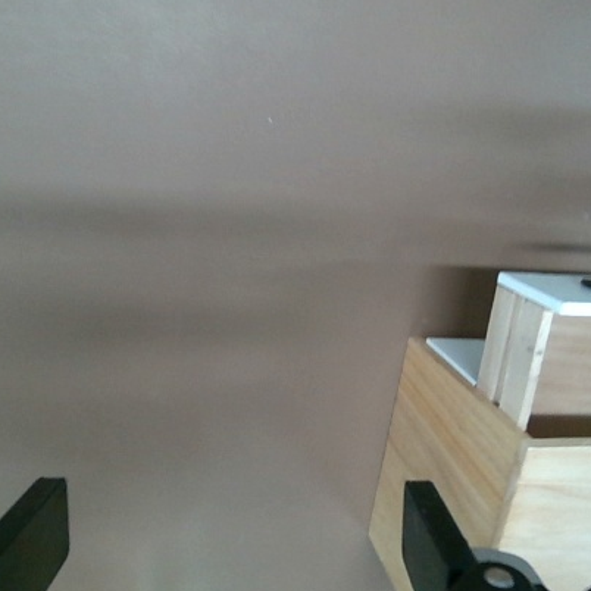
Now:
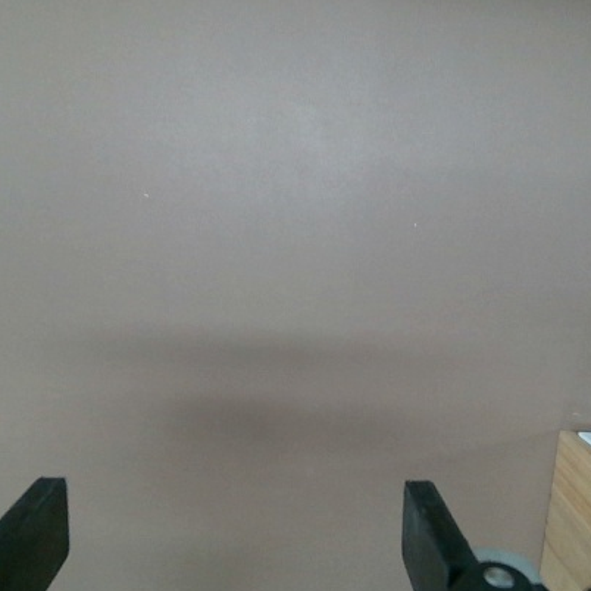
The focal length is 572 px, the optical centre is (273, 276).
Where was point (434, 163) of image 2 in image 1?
[292, 48]
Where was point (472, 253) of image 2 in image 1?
[331, 155]
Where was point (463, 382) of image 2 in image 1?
[318, 294]
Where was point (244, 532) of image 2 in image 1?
[85, 463]
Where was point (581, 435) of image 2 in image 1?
[429, 342]
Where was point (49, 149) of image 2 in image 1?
out of view
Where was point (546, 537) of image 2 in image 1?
[389, 435]
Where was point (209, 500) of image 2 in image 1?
[42, 435]
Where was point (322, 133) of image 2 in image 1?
out of view
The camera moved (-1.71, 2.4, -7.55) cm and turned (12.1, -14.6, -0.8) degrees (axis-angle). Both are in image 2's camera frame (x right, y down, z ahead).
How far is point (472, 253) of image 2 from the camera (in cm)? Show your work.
Same point in image 1: (331, 155)
Lens distortion: small
Corrected for the turn = (331, 155) rotated by (-12.1, 14.6, 0.8) degrees = (484, 277)
Disparity in y = 277 - 253 = 24 px
Pixels from centre = 277 - 276 = 1 px
Depth = (focal length * move down - pixels from centre * move ahead) / disparity = (572 * 2.4 - 1 * (-7.55)) / 24 = (1372.8 - (-7.55)) / 24 = 1380.35 / 24 = 57.5 cm
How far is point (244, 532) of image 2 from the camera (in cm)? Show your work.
Same point in image 1: (85, 463)
Lens distortion: small
Corrected for the turn = (85, 463) rotated by (-12.1, 14.6, 0.8) degrees = (224, 593)
Disparity in y = 593 - 532 = 61 px
Pixels from centre = 593 - 276 = 317 px
Depth = (focal length * move down - pixels from centre * move ahead) / disparity = (572 * 2.4 - 317 * (-7.55)) / 61 = (1372.8 - (-2393.35)) / 61 = 3766.15 / 61 = 61.7 cm
